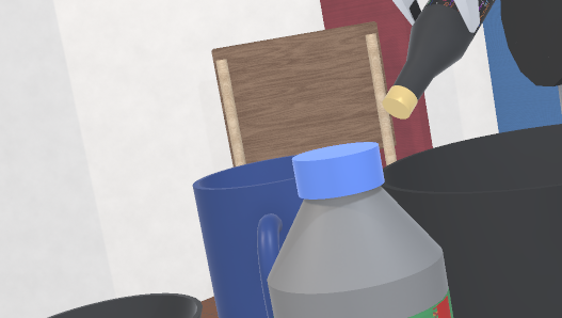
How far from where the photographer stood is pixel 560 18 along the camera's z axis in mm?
577

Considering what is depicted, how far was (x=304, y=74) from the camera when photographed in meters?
2.227

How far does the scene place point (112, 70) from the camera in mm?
2534

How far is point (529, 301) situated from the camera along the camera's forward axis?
0.363 m

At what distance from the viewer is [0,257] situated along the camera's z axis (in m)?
2.609

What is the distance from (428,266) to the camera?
28.6cm

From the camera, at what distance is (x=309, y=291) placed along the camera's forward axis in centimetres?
28.2

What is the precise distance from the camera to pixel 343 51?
2219 millimetres

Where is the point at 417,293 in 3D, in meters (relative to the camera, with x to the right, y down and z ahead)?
(0.044, 0.043, 0.282)

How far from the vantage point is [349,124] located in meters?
2.244
